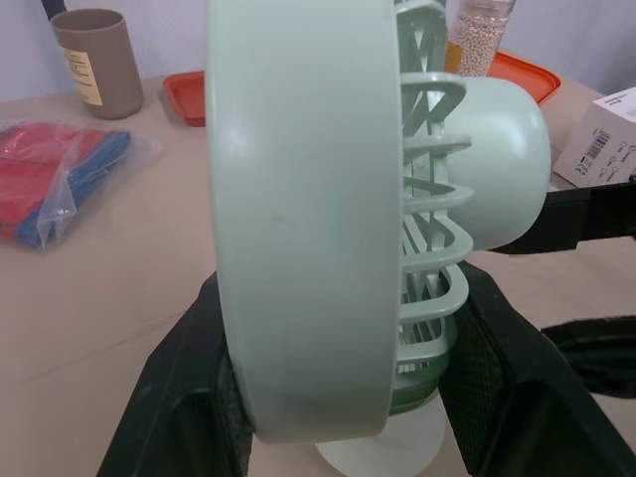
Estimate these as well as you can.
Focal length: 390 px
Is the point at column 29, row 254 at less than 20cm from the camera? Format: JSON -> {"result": false}
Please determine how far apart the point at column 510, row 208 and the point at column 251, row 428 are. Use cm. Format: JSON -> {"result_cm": 7.2}
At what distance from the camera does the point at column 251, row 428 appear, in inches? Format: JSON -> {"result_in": 2.7}
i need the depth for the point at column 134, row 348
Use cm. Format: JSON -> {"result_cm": 26.2}
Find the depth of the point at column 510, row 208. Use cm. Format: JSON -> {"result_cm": 9.0}
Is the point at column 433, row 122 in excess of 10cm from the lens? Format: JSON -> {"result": false}
